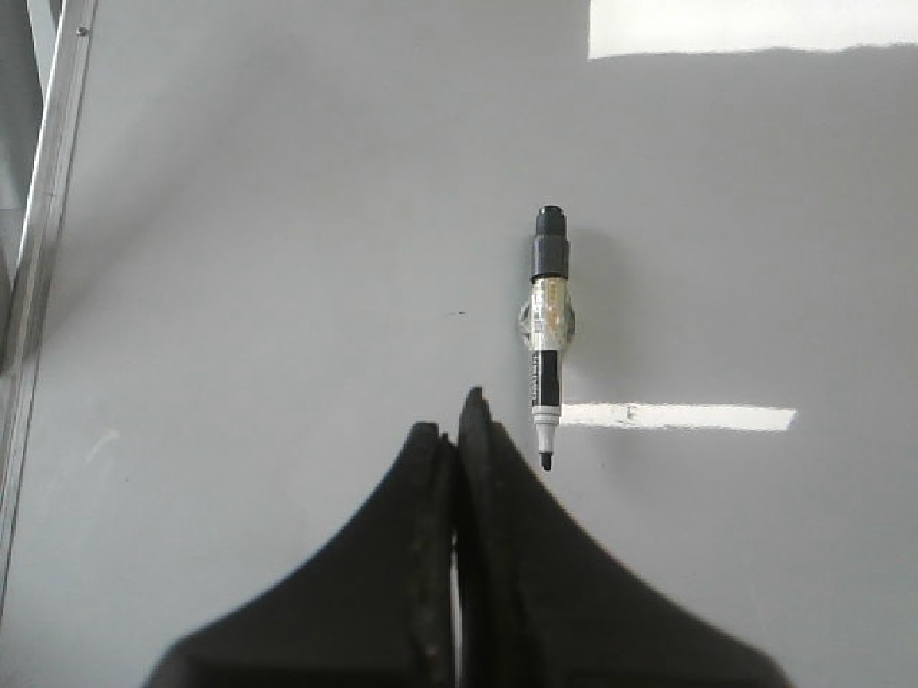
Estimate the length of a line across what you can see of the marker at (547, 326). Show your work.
True size ≈ 13.6 cm
Edges: (547, 207), (547, 469)
Size in the image = 469 - 207 = 262 px
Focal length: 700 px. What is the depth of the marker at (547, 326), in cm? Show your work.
Distance = focal length · true size / size in the image = 700 · 13.6 / 262 = 36.3 cm
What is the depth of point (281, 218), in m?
0.40
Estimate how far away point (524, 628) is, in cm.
6.4
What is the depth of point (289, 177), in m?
0.40
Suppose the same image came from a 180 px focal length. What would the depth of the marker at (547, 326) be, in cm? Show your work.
Distance = focal length · true size / size in the image = 180 · 13.6 / 262 = 9.3 cm
